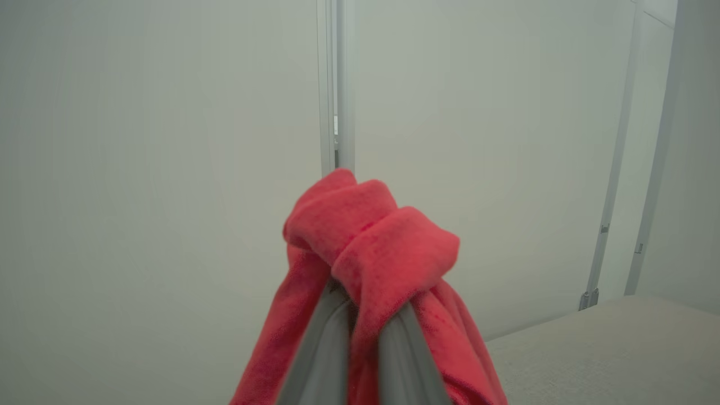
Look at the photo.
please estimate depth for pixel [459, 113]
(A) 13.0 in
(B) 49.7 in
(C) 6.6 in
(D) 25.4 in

D

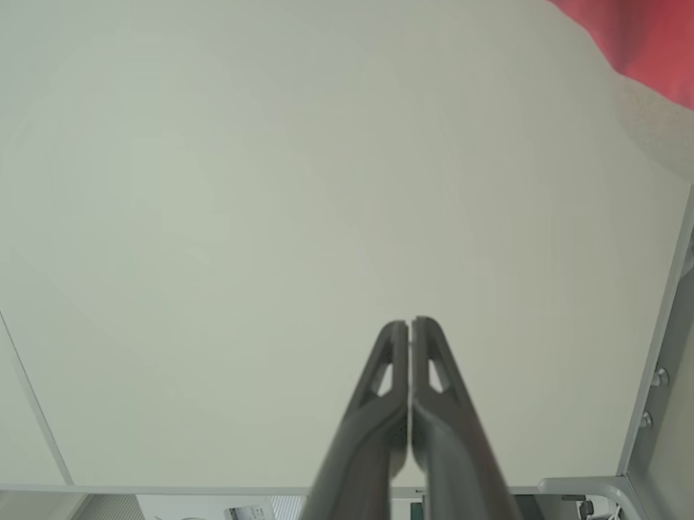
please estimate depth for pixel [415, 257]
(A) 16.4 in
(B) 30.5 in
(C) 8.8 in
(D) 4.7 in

B

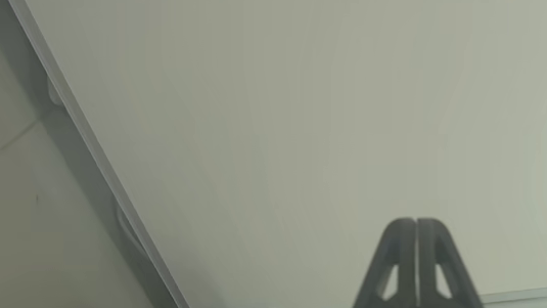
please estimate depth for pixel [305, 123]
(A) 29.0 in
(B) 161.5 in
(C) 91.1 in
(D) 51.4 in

A

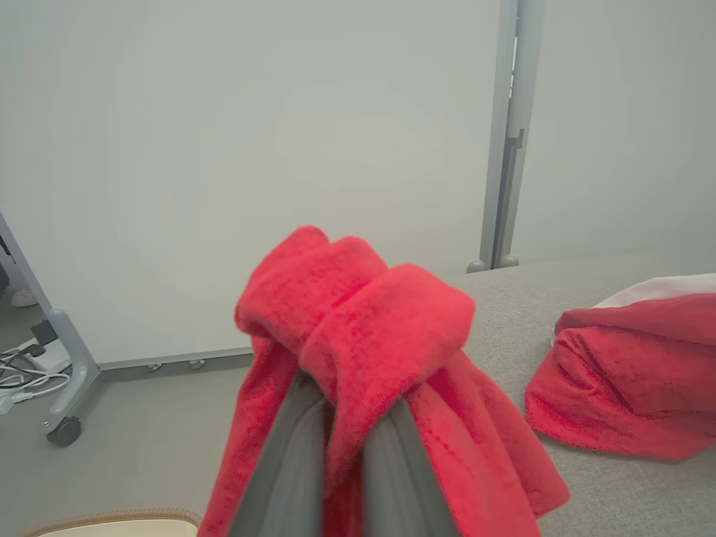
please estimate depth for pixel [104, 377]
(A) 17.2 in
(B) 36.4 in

B

